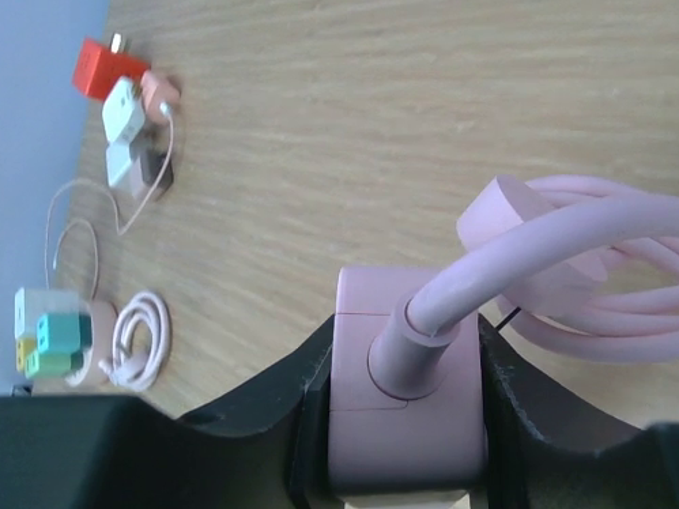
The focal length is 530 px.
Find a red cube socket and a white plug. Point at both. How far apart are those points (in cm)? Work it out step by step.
Red cube socket: at (98, 70), depth ≈ 59.7 cm
White plug: at (123, 108), depth ≈ 56.7 cm
Difference across the image ≈ 6.9 cm
Depth difference = 59.7 - 56.7 = 3.0 cm
Distance = √(difference across the image² + depth difference²) = √(6.9² + 3.0²) = 7.5 cm
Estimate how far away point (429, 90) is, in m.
0.359
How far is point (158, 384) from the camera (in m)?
0.543
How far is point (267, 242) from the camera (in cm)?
45.2
